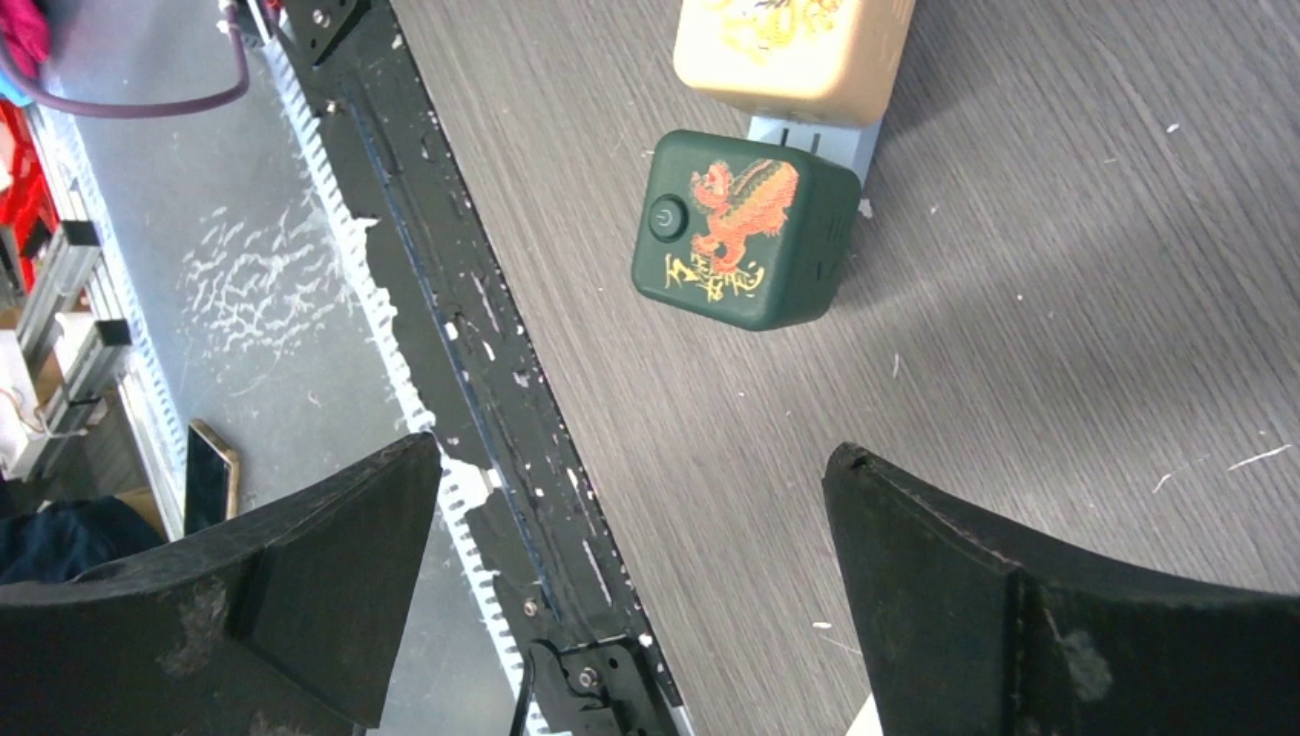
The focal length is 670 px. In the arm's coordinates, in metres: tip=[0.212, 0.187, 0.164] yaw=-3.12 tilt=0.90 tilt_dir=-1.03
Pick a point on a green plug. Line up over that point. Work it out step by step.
Green plug: at (745, 227)
Where the gripper would land: (830, 379)
Offset right in the picture ≈ -0.003 m
Offset up in the picture ≈ 0.056 m
Picture right, in the arm's axes = (cos(yaw), sin(yaw)) = (cos(-3.12), sin(-3.12)) = (-1.000, -0.022)
Picture up, in the arm's axes = (-sin(yaw), cos(yaw)) = (0.022, -1.000)
Move = offset right · picture right + offset up · picture up = -0.003 · (-1.000, -0.022) + 0.056 · (0.022, -1.000) = (0.004, -0.056) m
Goal = tip + move = (0.212, 0.187) + (0.004, -0.056) = (0.216, 0.131) m
Distance to move = √(0.004² + (-0.056)²) = 0.056 m
Lined up already (within 0.02 m)? 0.056 ≥ 0.02, so no
